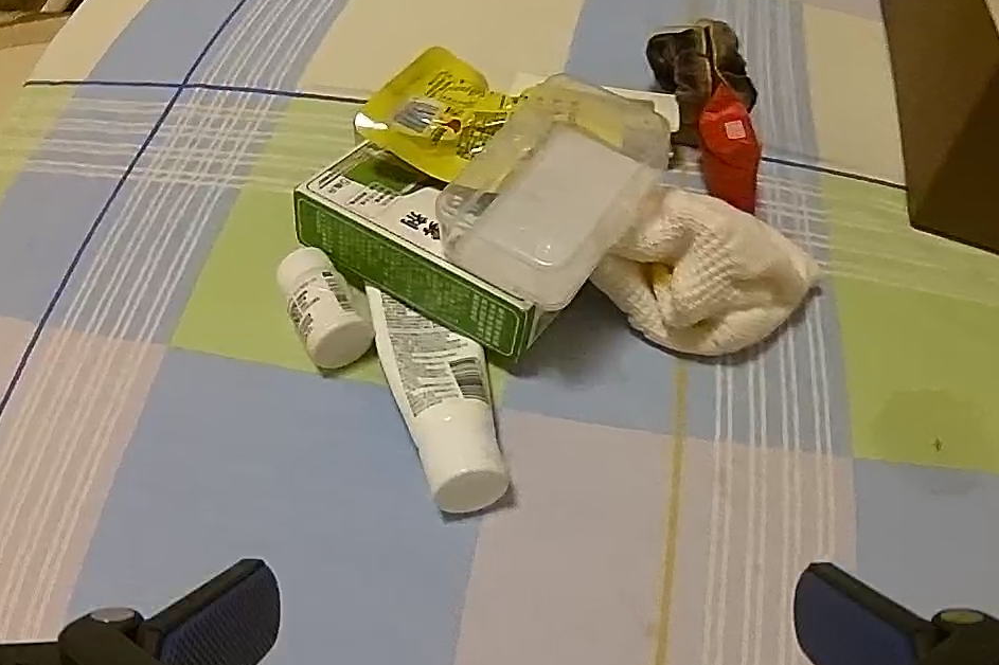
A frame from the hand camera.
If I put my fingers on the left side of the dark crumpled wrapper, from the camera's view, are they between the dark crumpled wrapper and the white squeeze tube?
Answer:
yes
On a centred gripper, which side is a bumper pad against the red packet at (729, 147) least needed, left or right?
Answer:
left
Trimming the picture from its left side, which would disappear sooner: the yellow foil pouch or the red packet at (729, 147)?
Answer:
the yellow foil pouch
